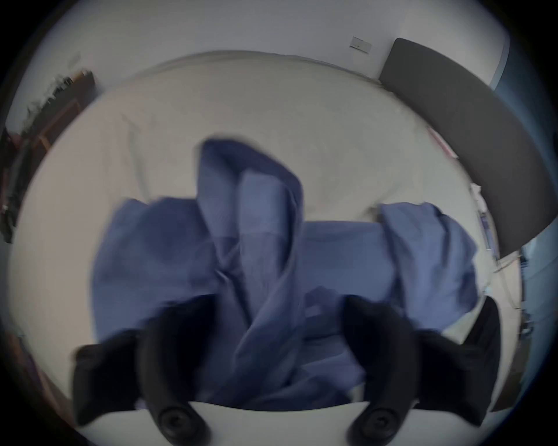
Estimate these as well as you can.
Q: Work out how far pixel (187,135) is from the camera's viewpoint. Measure in m. No need to be exact.
A: 0.17m.
Q: Is pixel (309,134) more than 0.1m from where the picture was taken? Reply YES or NO.
A: YES.
Q: distance camera pixel (395,185)
Measure in m. No need to be exact.
A: 0.20m.
Q: Pixel (254,103) is further than pixel (375,182) by how much in m? No need to be exact.
A: 0.03m.
Q: Estimate depth: pixel (183,161). Measure in m. No need to be exact.
A: 0.15m.
Q: Quick one: depth of pixel (211,102) in m? No need to be exact.
A: 0.21m.
